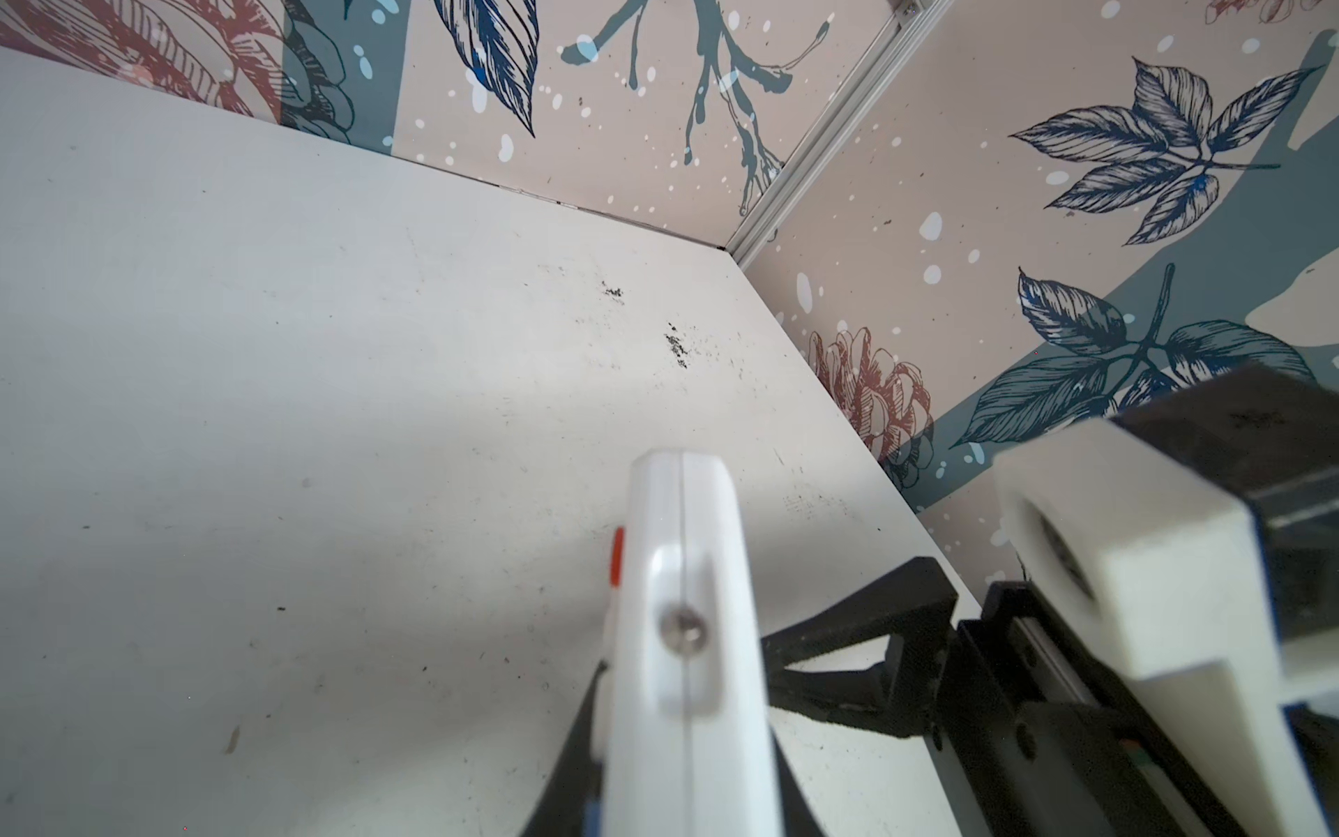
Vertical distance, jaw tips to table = 0.180 m.
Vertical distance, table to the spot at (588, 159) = 0.043 m.
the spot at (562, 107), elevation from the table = 0.084 m.
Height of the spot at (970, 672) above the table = 0.184 m.
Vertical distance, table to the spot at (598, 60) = 0.141 m.
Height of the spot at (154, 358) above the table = 0.000 m.
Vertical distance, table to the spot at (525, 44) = 0.121 m.
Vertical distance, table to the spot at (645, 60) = 0.164 m.
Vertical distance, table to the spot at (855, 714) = 0.143 m.
